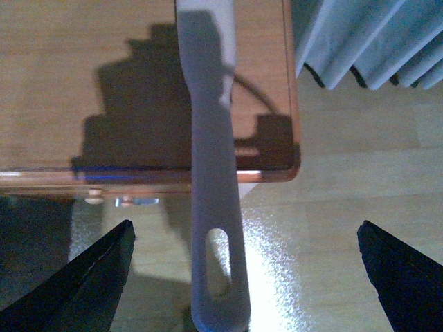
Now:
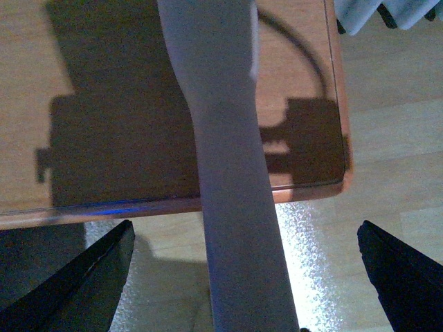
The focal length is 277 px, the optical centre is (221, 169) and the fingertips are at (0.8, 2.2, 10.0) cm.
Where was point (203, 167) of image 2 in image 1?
[195, 133]
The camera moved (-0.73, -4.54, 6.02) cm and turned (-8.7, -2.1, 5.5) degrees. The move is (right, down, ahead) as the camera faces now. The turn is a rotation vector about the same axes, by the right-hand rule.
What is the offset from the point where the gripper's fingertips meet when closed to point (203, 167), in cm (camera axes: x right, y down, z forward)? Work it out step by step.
In image 1: (195, 133)
Lens distortion: small
Without the rotation = (195, 133) rotated by (8.7, 2.1, -5.5) degrees = (199, 92)
Shift in y = 92 - 167 = -75 px
Pixels from centre = 92 - 169 = -77 px
Depth = (focal length × move down - pixels from centre × move ahead) / shift = (277 × (-4.54) - (-77) × 6.02) / (-75) = (-1257.58 - (-463.54)) / (-75) = -794.04 / (-75) = 10.6 cm
Right of the camera = (x - centre x) × depth / focal length = (203 - 221) × 10.6 / 277 = -0.7 cm
Down from the camera = (y - centre y) × depth / focal length = (167 - 169) × 10.6 / 277 = -0.1 cm
From the fingertips = (right, down, depth) - fingertips = (-0.7, -0.1, 10.6) - (0.8, 2.2, 10.0) = (-1.5, -2.3, 0.6) cm
Would closing now pinch that exact spot? no
